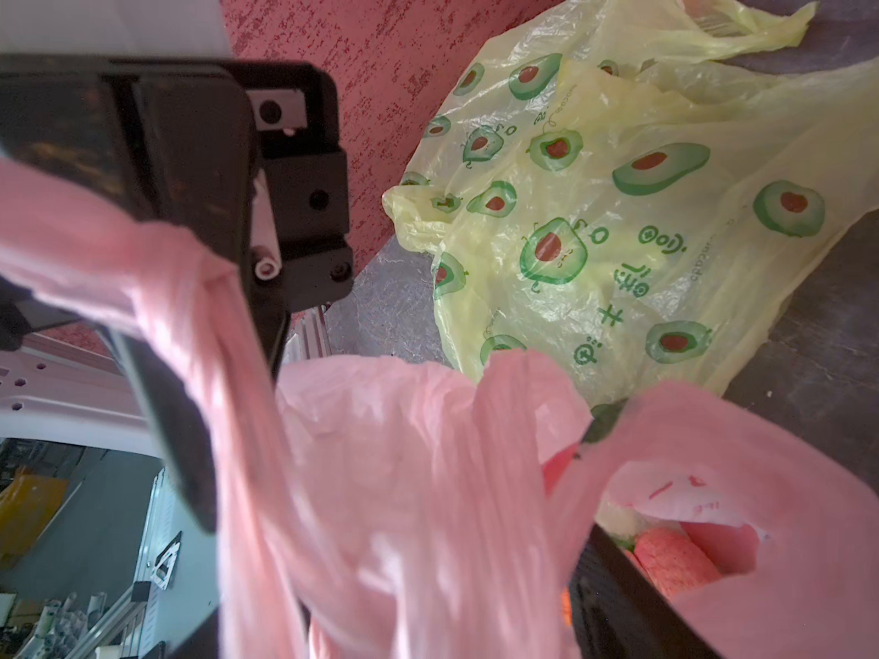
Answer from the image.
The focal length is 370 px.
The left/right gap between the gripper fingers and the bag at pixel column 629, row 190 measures 0.162 meters to the right.
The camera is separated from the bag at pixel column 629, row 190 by 0.313 meters.
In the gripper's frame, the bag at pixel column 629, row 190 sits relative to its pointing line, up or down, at 0.041 meters up.
